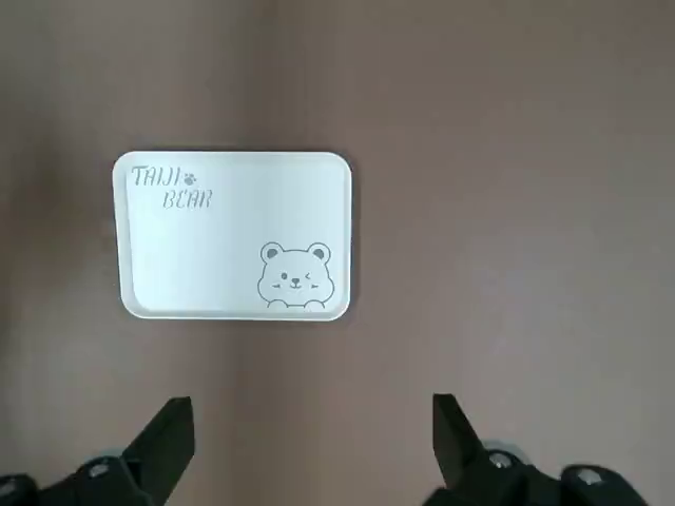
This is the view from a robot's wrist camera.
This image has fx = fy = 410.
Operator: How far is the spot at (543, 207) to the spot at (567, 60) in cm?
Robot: 18.3 cm.
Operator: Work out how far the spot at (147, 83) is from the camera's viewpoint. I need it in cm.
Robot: 51.8 cm.
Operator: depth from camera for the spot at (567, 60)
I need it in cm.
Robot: 50.6 cm.
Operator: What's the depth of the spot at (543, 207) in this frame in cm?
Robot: 53.3 cm.
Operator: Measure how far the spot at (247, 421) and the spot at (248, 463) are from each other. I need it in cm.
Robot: 6.7 cm.
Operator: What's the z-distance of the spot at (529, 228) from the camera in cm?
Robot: 53.7 cm.
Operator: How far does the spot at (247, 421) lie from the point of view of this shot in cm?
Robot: 58.2 cm.
